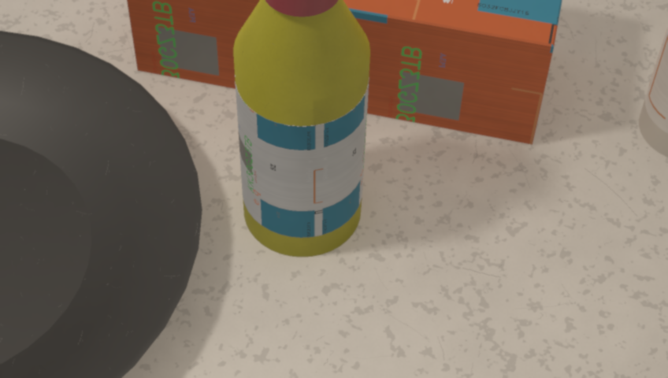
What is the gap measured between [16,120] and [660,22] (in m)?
0.332

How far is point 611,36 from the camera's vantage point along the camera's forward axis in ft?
2.125

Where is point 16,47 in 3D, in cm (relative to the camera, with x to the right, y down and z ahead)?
(-15.3, -6.8, 60.5)

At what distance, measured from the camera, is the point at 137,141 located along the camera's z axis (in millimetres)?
576

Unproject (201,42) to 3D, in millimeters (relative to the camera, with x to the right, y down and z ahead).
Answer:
(-64, -70, 599)

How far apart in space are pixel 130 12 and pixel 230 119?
0.069m

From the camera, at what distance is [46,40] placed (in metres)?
0.605

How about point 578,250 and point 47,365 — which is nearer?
point 47,365

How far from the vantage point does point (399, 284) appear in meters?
0.550

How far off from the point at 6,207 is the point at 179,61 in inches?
4.39

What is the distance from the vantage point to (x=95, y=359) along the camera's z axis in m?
0.504

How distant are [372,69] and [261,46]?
12.1cm

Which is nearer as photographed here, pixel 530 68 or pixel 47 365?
pixel 47 365

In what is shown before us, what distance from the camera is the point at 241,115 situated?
1.661 feet

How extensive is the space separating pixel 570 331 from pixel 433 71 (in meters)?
0.135

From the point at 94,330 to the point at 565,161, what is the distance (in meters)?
0.234

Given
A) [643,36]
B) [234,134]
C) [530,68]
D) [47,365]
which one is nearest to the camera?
[47,365]

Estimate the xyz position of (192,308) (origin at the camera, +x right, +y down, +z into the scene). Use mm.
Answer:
(-61, 52, 540)

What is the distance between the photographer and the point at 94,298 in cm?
53.4

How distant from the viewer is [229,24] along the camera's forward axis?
1.917 ft

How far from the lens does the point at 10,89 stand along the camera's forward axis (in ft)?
1.968

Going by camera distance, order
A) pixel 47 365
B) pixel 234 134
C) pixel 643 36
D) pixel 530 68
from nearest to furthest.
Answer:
pixel 47 365 < pixel 530 68 < pixel 234 134 < pixel 643 36
